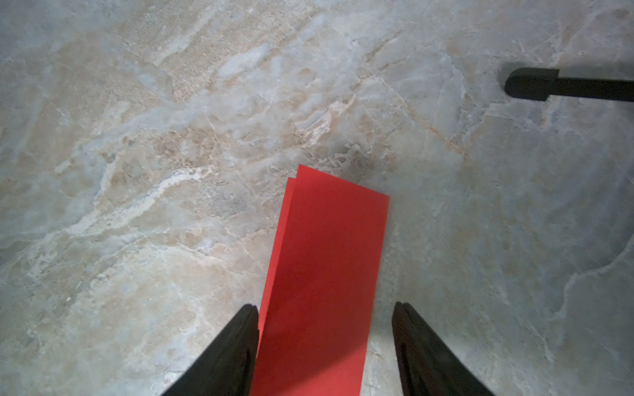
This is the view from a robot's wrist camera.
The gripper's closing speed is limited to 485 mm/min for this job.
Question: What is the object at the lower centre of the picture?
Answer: A folded piece of red paper

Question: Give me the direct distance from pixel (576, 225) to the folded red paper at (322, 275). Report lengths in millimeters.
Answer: ~148mm

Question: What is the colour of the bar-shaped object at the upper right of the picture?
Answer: Black

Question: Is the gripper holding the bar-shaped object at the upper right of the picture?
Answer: No, it is not

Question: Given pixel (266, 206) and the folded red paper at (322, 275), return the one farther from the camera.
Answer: Pixel (266, 206), I'd say.

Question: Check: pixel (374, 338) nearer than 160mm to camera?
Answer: yes

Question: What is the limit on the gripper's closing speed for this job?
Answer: The gripper's closing speed is limited to 485 mm/min.

